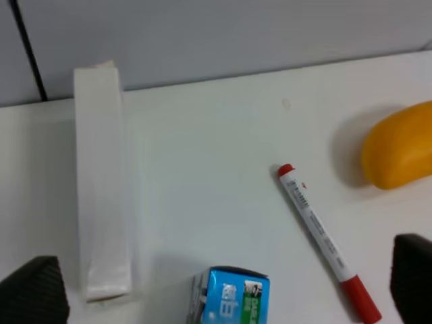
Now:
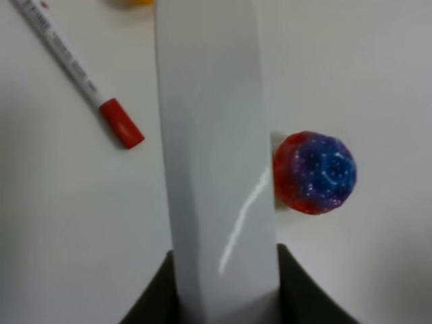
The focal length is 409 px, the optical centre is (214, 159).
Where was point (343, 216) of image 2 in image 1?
out of view
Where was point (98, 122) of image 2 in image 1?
[338, 294]
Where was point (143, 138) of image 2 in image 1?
[381, 317]
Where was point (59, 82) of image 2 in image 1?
[307, 252]
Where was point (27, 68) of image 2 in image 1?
[283, 238]
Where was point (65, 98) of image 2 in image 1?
[311, 268]
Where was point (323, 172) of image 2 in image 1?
out of view
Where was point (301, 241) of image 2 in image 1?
out of view
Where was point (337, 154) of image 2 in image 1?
out of view
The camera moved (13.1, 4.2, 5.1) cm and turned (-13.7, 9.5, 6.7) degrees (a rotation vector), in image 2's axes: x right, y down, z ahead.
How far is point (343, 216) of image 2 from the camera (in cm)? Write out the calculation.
Match in image 1: out of view, so can't triangulate
Estimated depth ≈ 36.2 cm
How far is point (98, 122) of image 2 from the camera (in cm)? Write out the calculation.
Match in image 1: (338, 294)
Lens distortion: small
Without the rotation = (338, 294) rotated by (13.7, -9.5, -6.7) degrees = (271, 179)
Parallax in x = 271 - 98 = 173 px
Pixels from centre = 271 - 214 = 57 px
Depth = (focal length · move right - pixels from centre · move ahead) / parallax = (409 · 13.1 - 57 · 5.1) / 173 = (5357.9 - 290.7) / 173 = 5067.2 / 173 = 29.3 cm
